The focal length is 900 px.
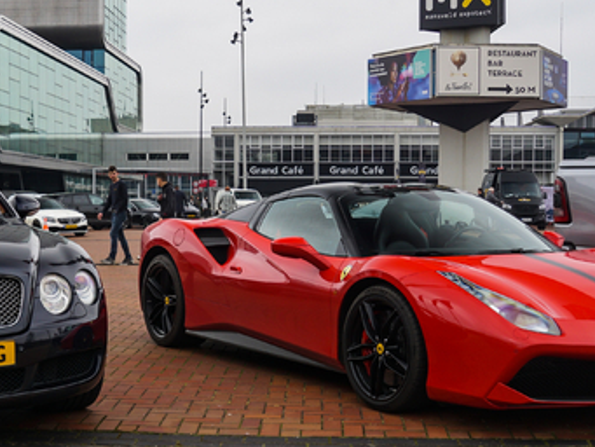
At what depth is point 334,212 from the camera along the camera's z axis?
5759mm

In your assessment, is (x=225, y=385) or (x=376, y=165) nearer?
(x=225, y=385)

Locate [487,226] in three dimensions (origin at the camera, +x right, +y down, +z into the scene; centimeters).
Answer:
(118, 2, 581)

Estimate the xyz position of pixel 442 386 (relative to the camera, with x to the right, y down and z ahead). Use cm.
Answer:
(73, 82, 463)

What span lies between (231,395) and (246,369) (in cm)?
86

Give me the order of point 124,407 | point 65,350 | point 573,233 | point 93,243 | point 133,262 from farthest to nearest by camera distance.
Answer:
point 93,243
point 133,262
point 573,233
point 124,407
point 65,350

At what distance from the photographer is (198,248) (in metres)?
6.65

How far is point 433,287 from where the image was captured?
4.75 metres

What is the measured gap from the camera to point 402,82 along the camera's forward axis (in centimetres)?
4600

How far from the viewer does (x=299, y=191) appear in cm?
626

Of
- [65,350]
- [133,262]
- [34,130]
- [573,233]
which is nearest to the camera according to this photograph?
[65,350]

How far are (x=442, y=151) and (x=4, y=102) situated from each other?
98.9ft

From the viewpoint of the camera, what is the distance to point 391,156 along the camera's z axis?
77.2 meters

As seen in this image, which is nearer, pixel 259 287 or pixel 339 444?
pixel 339 444

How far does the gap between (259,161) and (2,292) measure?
72.7 meters

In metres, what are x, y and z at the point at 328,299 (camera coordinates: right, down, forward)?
(0.18, 0.45, 5.36)

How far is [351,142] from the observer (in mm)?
76868

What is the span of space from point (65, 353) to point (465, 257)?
7.61 feet

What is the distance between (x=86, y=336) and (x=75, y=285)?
274 millimetres

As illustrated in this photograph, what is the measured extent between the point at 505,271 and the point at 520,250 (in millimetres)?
646

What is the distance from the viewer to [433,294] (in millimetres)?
4731

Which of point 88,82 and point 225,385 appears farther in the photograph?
point 88,82

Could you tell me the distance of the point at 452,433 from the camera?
4627 mm
